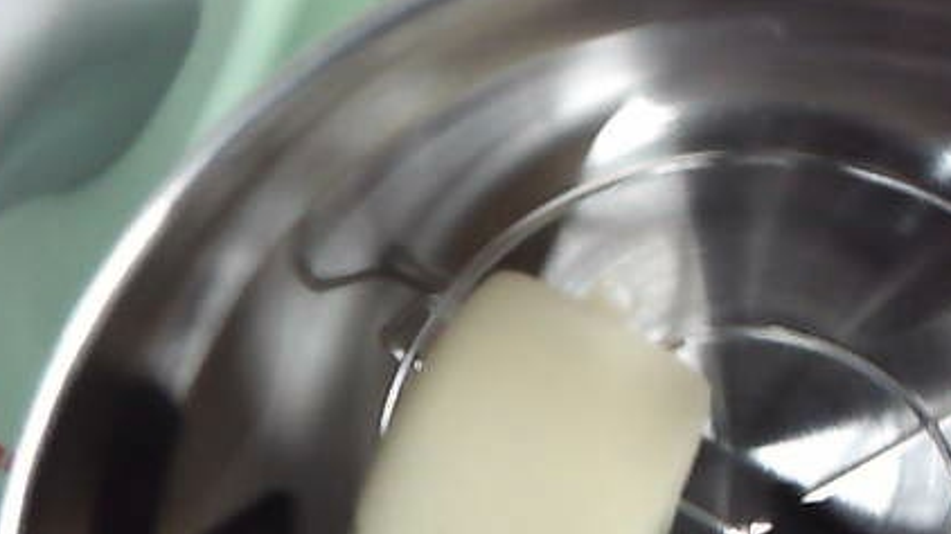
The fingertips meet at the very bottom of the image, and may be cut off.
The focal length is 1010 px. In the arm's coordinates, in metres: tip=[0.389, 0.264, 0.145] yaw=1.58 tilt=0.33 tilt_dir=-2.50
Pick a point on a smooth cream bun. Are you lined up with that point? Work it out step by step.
Smooth cream bun: pixel (532, 420)
Spot straight below the gripper: (535, 522)
Gap right in the picture: about 0.002 m
Gap up in the picture: about 0.016 m
Picture right, in the arm's axes = (cos(yaw), sin(yaw)) = (cos(1.58), sin(1.58)) = (-0.009, 1.000)
Picture up, in the arm's axes = (-sin(yaw), cos(yaw)) = (-1.000, -0.009)
Move = gap right * picture right + gap up * picture up = 0.002 * (-0.009, 1.000) + 0.016 * (-1.000, -0.009) = (-0.016, 0.002) m
New position = tip + move = (0.389, 0.264) + (-0.016, 0.002) = (0.373, 0.266) m
Distance to move = sqrt((-0.016)^2 + 0.002^2) = 0.016 m
Lined up (within 0.02 m)? 0.016 < 0.02, so yes
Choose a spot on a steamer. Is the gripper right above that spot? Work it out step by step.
Steamer: pixel (870, 37)
Spot straight below the gripper: (535, 522)
Gap right in the picture: about 0.036 m
Gap up in the picture: about 0.058 m
Picture right, in the arm's axes = (cos(yaw), sin(yaw)) = (cos(1.58), sin(1.58)) = (-0.009, 1.000)
Picture up, in the arm's axes = (-sin(yaw), cos(yaw)) = (-1.000, -0.009)
Move = gap right * picture right + gap up * picture up = 0.036 * (-0.009, 1.000) + 0.058 * (-1.000, -0.009) = (-0.058, 0.035) m
New position = tip + move = (0.389, 0.264) + (-0.058, 0.035) = (0.331, 0.299) m
Distance to move = sqrt((-0.058)^2 + 0.035^2) = 0.068 m
Lined up (within 0.02 m)? 0.068 >= 0.02, so no
